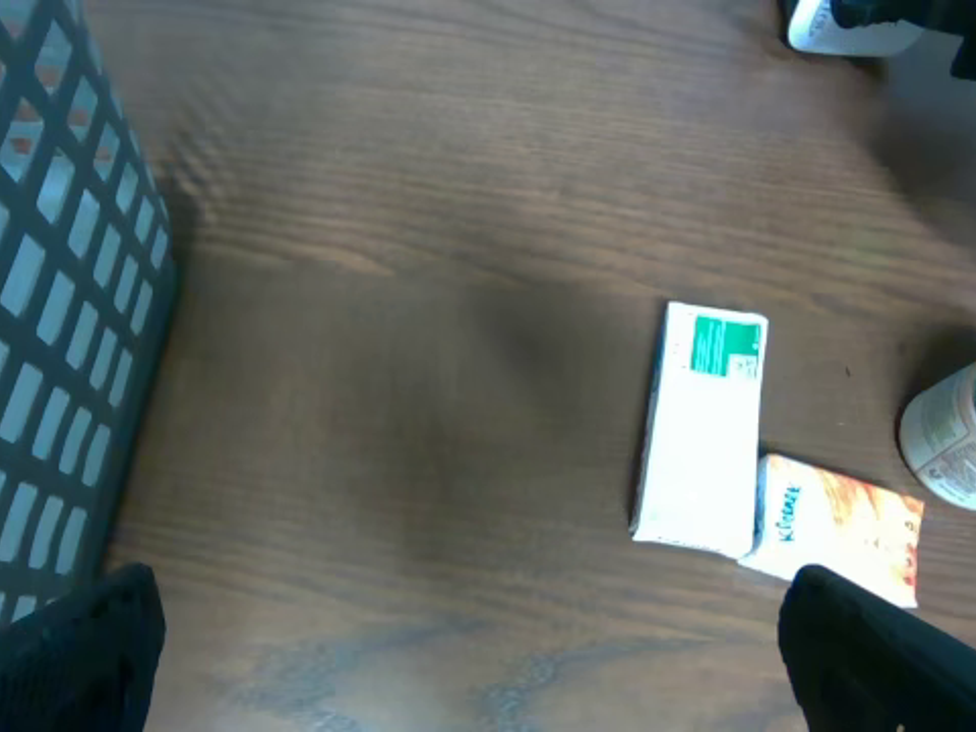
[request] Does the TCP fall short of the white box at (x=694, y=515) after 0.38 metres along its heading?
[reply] No
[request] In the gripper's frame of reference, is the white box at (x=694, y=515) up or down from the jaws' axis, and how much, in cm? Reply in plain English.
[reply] For the arm to point straight at the white box at (x=694, y=515), its up/down shift in the gripper's own frame is 12.1 centimetres down.
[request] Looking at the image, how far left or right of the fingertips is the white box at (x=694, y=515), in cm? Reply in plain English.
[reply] With respect to the gripper tips, the lateral displacement of the white box at (x=694, y=515) is 10.2 centimetres right.
